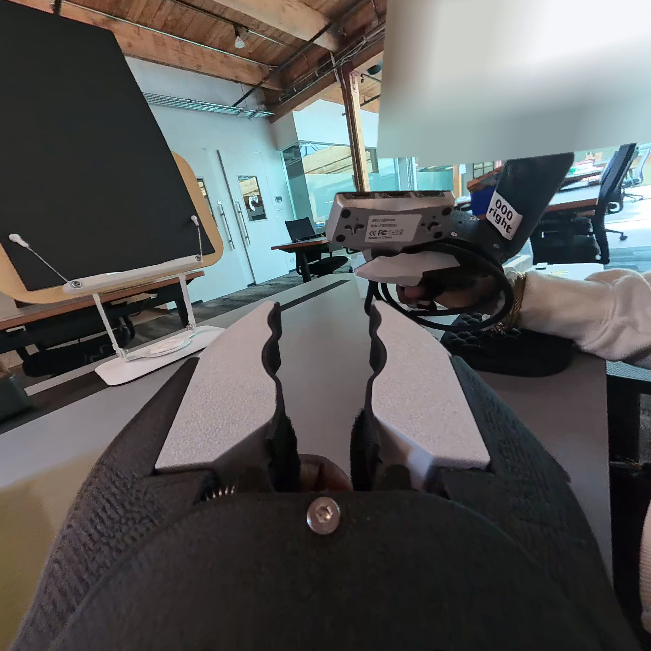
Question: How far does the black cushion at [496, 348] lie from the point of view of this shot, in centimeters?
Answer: About 29.5 centimeters.

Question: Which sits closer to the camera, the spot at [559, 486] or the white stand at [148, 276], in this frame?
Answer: The spot at [559, 486].

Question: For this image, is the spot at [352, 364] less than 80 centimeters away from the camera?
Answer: Yes.

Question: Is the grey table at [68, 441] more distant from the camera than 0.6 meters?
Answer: No.

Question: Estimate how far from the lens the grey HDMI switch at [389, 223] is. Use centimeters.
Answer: About 21.5 centimeters.

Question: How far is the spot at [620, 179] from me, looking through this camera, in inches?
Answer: About 59.2 inches.

